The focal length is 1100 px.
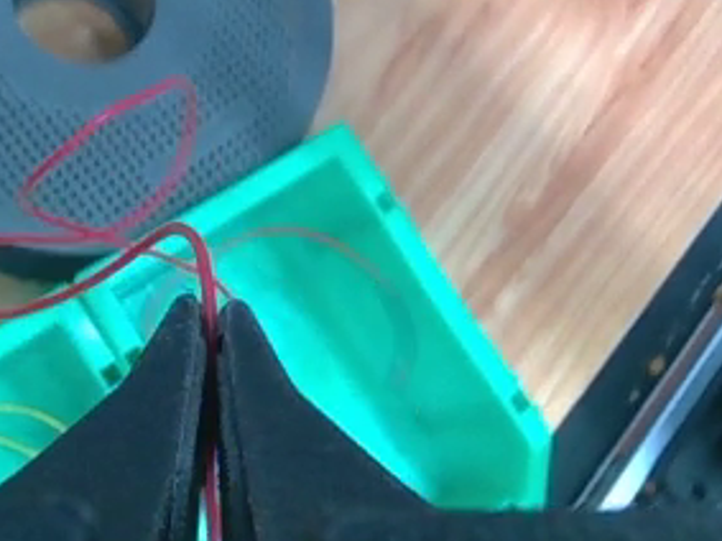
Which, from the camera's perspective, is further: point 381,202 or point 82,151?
point 381,202

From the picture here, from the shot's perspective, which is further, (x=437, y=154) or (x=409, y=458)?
(x=437, y=154)

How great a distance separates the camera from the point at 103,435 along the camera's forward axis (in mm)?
92

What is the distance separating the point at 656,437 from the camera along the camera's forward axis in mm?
537

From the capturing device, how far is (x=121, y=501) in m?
0.08

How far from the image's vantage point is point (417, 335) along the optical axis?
445 mm

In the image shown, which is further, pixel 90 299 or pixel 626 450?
pixel 626 450

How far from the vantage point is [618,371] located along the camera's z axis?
543mm

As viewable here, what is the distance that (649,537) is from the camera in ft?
0.12

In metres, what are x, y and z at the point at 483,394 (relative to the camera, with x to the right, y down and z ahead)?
(0.044, 0.046, 0.429)

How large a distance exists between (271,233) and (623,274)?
18.0cm

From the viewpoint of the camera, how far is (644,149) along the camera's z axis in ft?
1.85

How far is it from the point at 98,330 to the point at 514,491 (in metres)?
0.18

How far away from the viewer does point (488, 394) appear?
1.402ft

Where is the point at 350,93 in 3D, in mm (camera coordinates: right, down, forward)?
(-6, -83, 511)

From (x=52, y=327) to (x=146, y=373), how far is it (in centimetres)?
27.5

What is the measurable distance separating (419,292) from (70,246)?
0.13 meters

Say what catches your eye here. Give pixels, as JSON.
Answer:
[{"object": "red cable", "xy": [187, 118]}]
